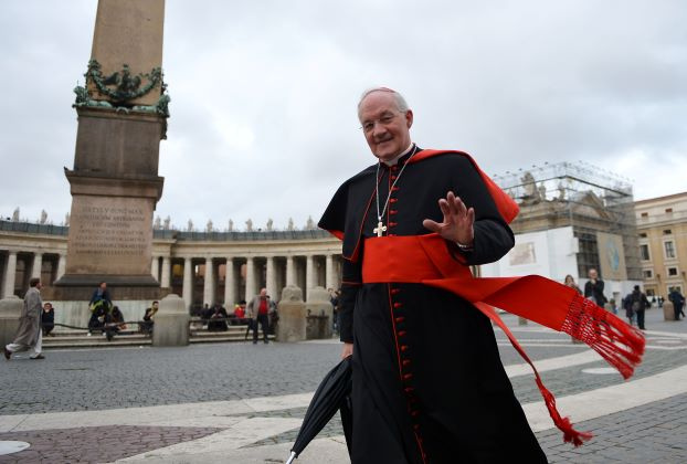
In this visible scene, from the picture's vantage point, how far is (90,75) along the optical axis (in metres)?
16.7

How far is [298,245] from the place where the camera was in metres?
71.5

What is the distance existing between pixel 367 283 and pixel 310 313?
54.3 ft

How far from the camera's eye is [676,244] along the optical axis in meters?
74.6

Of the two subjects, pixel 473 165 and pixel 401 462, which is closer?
pixel 401 462

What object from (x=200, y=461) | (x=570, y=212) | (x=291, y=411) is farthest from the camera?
(x=570, y=212)

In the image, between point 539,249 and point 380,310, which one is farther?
point 539,249

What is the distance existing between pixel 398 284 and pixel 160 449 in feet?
8.08

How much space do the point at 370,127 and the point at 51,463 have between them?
3.03m

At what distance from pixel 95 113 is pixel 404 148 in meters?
16.6

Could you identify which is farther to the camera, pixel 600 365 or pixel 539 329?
pixel 539 329

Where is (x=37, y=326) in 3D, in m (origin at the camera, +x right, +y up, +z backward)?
(-7.10, -2.19, -11.41)

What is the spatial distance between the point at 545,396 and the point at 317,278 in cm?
7688

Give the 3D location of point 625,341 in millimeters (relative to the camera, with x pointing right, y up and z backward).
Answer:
(1311, -511, -2289)

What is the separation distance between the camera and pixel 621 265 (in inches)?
1951

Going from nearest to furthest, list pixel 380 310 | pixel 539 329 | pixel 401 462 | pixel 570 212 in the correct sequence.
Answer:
pixel 401 462, pixel 380 310, pixel 539 329, pixel 570 212

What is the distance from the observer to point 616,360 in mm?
2279

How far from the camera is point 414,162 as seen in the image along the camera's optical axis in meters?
2.69

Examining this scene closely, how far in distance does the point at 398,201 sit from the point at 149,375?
279 inches

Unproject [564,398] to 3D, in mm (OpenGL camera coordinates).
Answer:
(2464, -1849, -5480)

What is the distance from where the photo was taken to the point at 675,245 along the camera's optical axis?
74.6 meters

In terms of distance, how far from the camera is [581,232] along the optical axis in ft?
155

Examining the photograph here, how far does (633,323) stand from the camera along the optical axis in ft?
76.1
